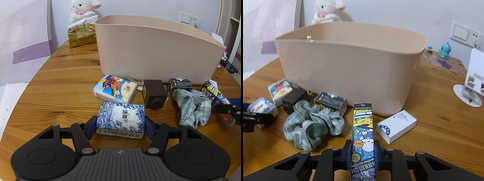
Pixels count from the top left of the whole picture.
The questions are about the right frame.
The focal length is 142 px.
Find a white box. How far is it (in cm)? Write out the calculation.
Pixel: (396, 125)
Edge pixels: (390, 116), (403, 134)
Apparent span = √((403 - 390)² + (134 - 116)²) = 22 px
Actual span ≈ 3.4 cm
Depth = focal length · actual span / apparent span = 142 · 3.4 / 22 = 21.9 cm
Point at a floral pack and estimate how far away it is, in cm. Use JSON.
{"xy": [262, 107], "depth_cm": 20.6}
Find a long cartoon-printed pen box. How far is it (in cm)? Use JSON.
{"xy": [364, 129], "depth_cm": 14.4}
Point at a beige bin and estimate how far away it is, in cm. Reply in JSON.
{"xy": [345, 69], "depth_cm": 19.1}
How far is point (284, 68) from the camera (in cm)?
26.0
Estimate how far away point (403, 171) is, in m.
0.069
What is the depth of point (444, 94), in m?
0.293
